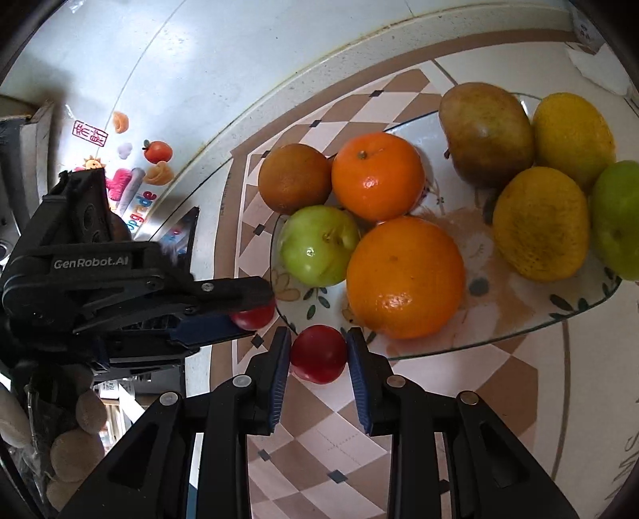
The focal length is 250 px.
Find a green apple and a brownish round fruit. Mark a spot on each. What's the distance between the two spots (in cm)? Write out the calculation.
Green apple: pixel (318, 240), depth ≈ 13.7 cm
Brownish round fruit: pixel (294, 179), depth ≈ 15.3 cm
Offset in the image plane ≈ 4.6 cm
Depth offset = 15.3 - 13.7 = 1.6 cm
Total distance = √(offset in the image plane² + depth offset²) = √(4.6² + 1.6²) = 4.9 cm
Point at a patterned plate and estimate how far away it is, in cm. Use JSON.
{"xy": [502, 305], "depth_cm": 10.8}
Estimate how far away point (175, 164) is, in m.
0.377
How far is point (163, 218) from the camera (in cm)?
51.0
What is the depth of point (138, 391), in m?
0.448
